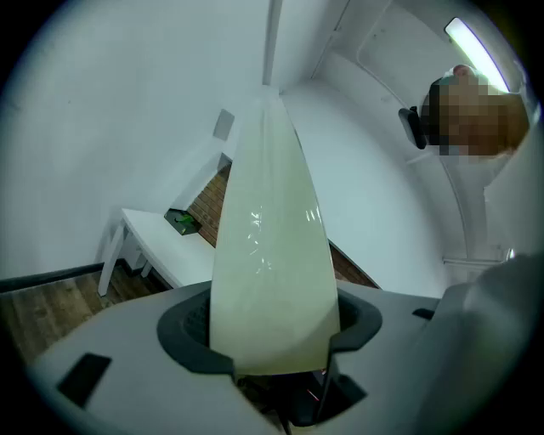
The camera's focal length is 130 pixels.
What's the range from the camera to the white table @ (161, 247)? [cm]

58.4 cm

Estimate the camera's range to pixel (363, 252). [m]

1.115 m

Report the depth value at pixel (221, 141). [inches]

39.8 in

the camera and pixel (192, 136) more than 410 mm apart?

yep

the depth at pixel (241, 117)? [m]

0.926 m

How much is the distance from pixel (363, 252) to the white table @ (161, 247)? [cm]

164.5 cm

